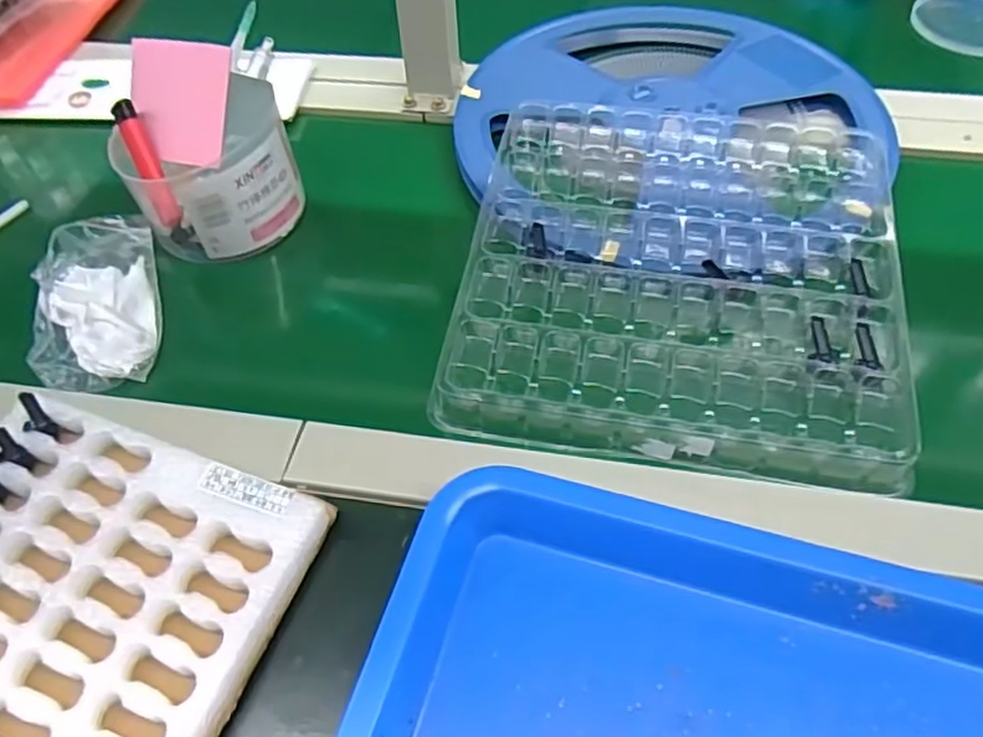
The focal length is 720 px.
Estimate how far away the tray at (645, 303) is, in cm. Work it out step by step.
Endpoints: (429, 393), (915, 390)
True span ≈ 29.9 cm
Span in pixels = √((915 - 429)² + (393 - 390)²) = 486 px
Distance from the camera = focal length × true span / span in pixels = 720 × 29.9 / 486 = 44.3 cm
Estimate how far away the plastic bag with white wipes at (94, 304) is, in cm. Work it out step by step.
Endpoints: (94, 217), (94, 392)
True span ≈ 11.2 cm
Span in pixels = 392 - 217 = 175 px
Distance from the camera = focal length × true span / span in pixels = 720 × 11.2 / 175 = 46.1 cm
